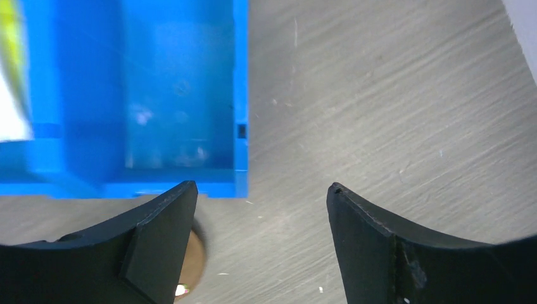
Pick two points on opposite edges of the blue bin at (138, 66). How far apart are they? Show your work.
True size ~ 16.0 cm
Edges: (30, 99), (246, 99)
Size in pixels = 246 - 30 = 216 px
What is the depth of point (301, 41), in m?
0.313
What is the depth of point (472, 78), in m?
0.329
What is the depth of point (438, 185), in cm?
33.9
